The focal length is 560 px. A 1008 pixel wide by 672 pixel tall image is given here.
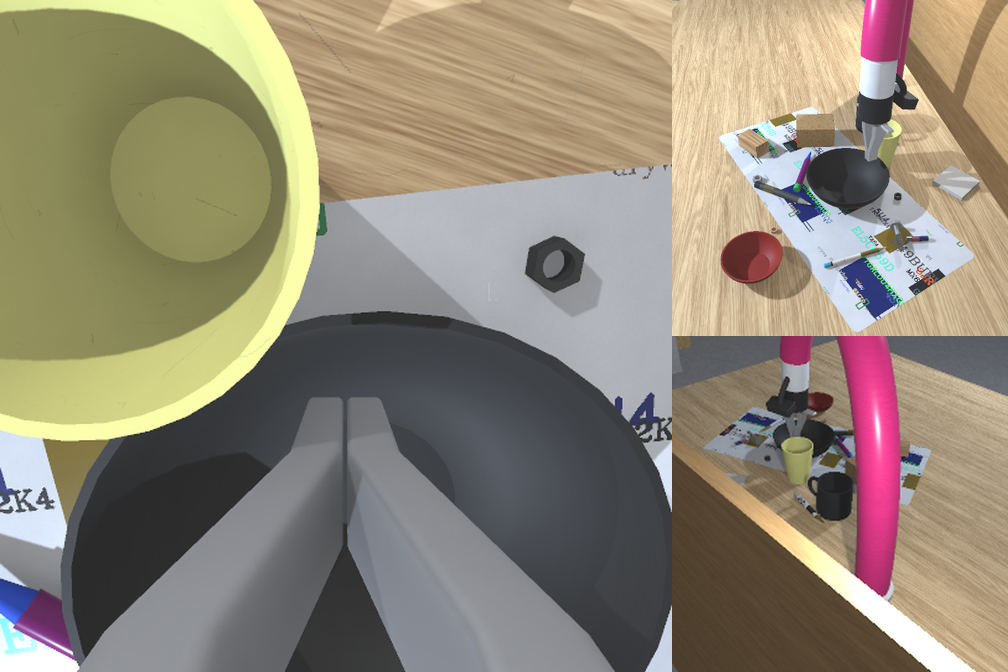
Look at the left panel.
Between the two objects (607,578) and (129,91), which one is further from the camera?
(607,578)

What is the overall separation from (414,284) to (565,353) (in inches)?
2.44

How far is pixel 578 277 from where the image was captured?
18.8 cm

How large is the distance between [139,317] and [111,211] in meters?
0.06

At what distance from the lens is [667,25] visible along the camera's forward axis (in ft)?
0.58

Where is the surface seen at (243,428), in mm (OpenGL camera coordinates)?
(-33, -33, -197)

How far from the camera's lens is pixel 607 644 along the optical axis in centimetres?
18.5

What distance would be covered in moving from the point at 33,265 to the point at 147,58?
0.06 m

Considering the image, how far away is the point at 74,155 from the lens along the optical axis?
0.16 metres

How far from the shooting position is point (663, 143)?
0.18 meters

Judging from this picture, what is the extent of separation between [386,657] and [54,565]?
0.452 feet

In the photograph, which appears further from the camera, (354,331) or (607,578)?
(607,578)

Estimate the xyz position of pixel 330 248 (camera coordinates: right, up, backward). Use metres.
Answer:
(-0.002, 0.030, -0.191)

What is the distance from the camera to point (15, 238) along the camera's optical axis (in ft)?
0.43

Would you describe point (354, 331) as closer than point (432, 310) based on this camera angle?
Yes

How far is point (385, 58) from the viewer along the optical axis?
0.575ft

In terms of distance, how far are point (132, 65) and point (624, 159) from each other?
15.5cm

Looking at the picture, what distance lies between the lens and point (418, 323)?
0.463ft

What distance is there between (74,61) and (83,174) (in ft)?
0.13

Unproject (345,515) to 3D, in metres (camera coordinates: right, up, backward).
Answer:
(0.004, -0.069, -0.216)

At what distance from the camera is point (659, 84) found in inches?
7.10
